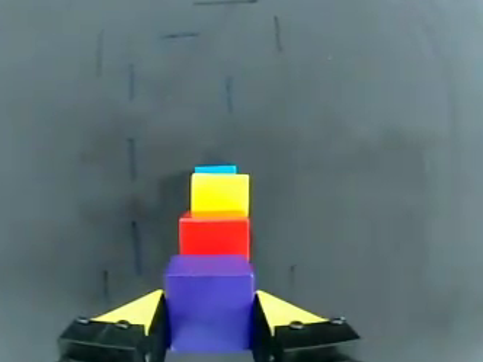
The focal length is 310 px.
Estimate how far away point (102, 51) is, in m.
0.254
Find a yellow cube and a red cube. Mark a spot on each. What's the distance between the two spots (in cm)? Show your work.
Yellow cube: at (216, 191), depth ≈ 16.0 cm
Red cube: at (216, 234), depth ≈ 13.1 cm
Difference in the image plane ≈ 1.8 cm
Depth difference = 16.0 - 13.1 = 2.9 cm
Distance = √(difference in the image plane² + depth difference²) = √(1.8² + 2.9²) = 3.4 cm
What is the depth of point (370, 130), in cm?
24.0
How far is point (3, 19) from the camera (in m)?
0.262
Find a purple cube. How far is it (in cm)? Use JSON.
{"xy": [210, 288], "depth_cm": 9.9}
